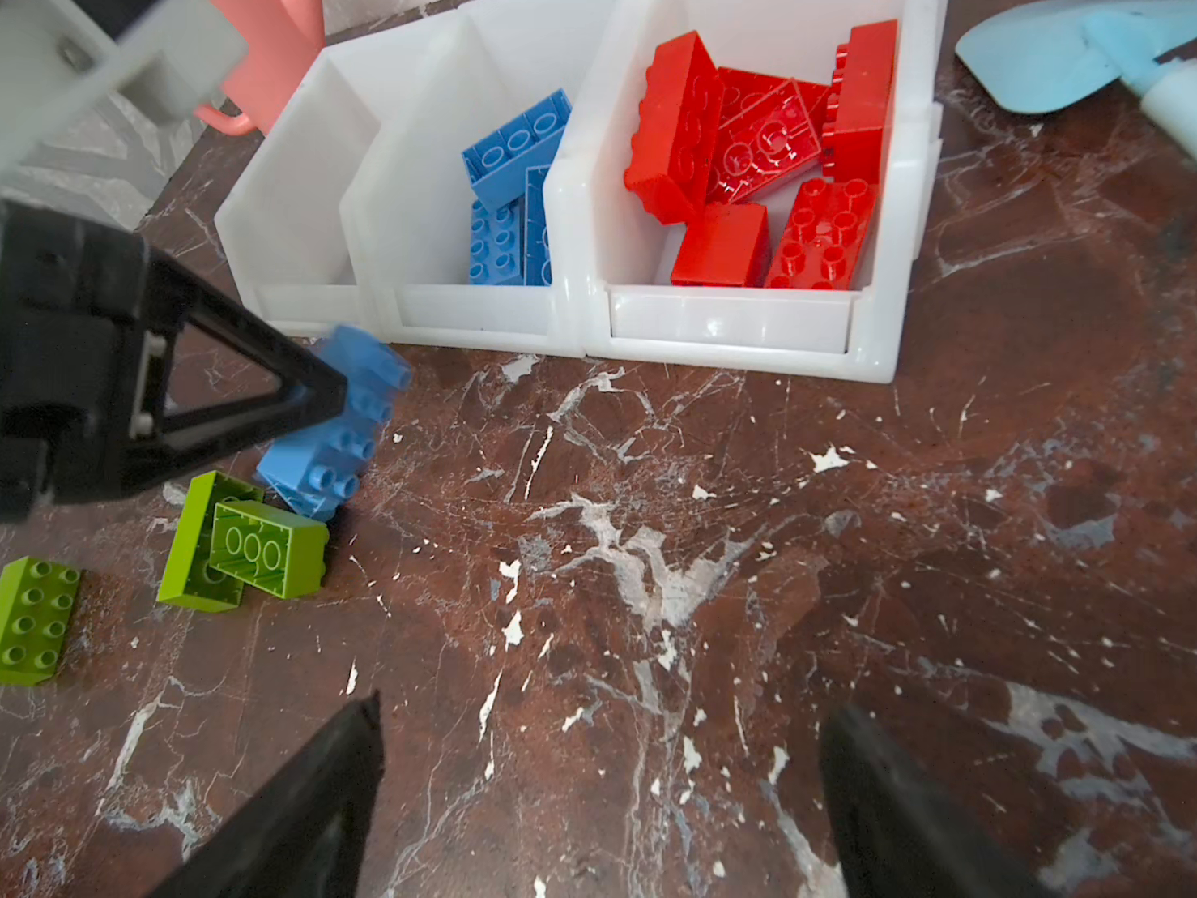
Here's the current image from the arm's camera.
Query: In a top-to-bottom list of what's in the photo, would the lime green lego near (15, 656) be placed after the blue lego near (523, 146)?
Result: yes
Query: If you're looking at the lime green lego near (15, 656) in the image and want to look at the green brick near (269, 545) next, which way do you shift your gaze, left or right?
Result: right
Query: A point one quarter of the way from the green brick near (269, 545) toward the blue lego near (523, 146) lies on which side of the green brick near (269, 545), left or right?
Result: right
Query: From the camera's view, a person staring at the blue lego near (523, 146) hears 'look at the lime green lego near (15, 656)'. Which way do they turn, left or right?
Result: left
